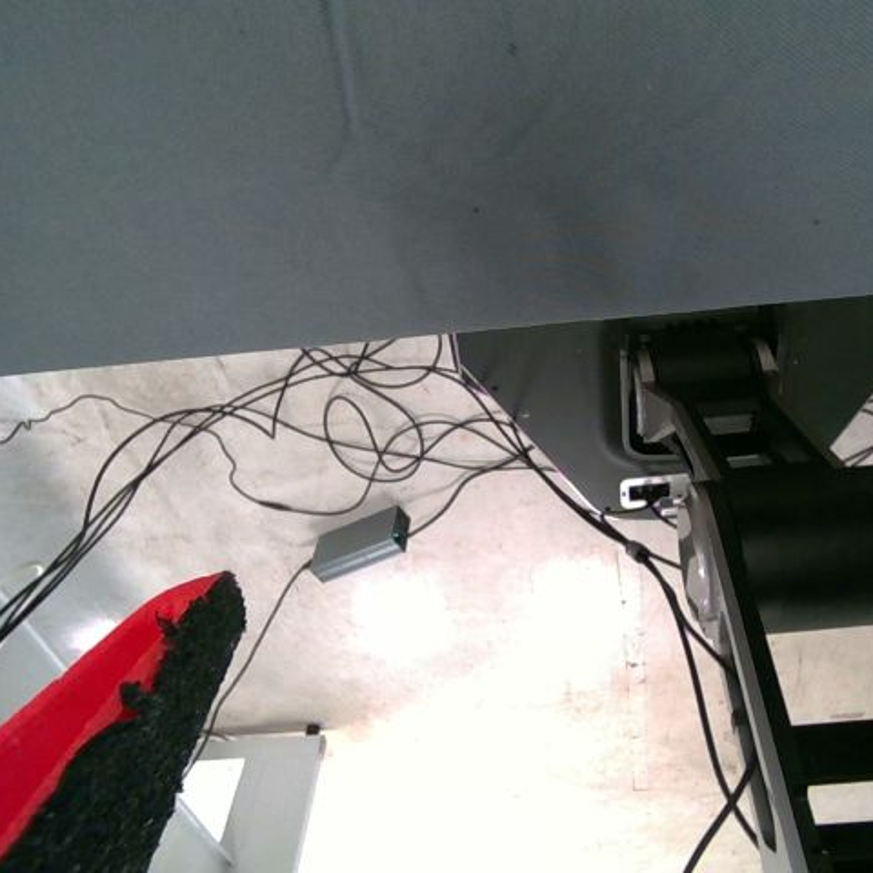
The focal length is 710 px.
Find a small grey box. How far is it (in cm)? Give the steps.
Location: (344, 550)
Opposite edges: (312, 561), (408, 526)
Span in pixels = sqrt((408 - 312)**2 + (561 - 526)**2) = 102 px
Actual span ~ 21.2 cm
Distance = focal length * actual span / span in pixels = 710 * 21.2 / 102 = 147.6 cm
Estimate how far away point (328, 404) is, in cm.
129.1
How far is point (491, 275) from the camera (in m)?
0.227
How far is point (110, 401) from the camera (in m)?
1.290
